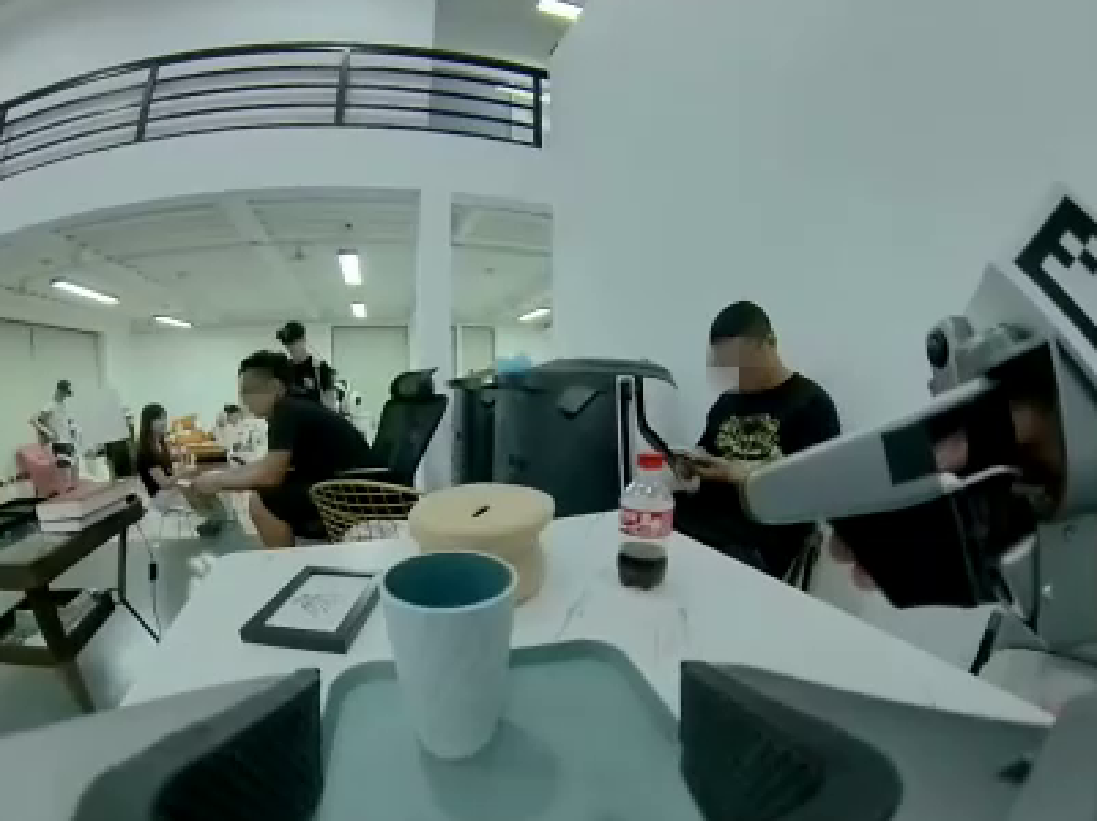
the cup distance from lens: 205 mm.
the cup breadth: 63 mm.
